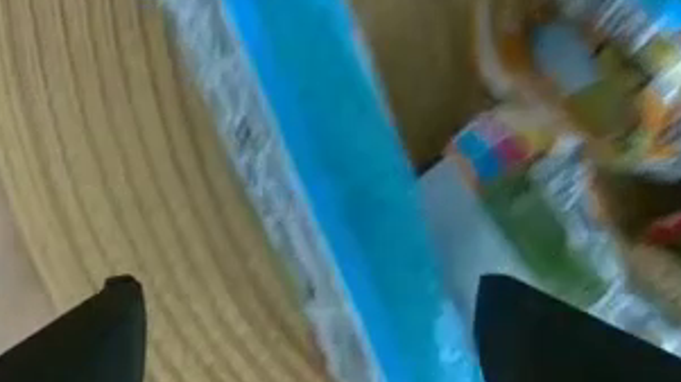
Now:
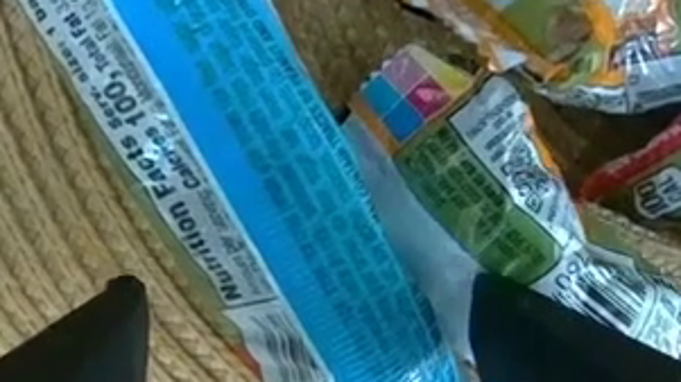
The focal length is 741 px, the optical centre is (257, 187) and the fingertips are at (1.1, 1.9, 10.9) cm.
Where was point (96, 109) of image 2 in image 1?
[230, 146]
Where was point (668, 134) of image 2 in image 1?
out of view
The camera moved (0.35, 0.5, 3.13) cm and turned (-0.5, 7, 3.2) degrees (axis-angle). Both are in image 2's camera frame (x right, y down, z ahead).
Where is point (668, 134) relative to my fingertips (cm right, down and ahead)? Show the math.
In image 1: out of view, so can't triangulate
Depth ≈ 11.9 cm
Right of the camera = (x − centre x) × depth ÷ focal length = (668 − 257) × 11.9 ÷ 741 = 6.6 cm
Down from the camera = (y − centre y) × depth ÷ focal length = (134 − 187) × 11.9 ÷ 741 = -0.9 cm
From the fingertips = (right, down, depth) − fingertips = (6.6, -0.9, 11.9) − (1.1, 1.9, 10.9) = (5.5, -2.8, 1.0) cm
Is that point where the fingertips would close? no
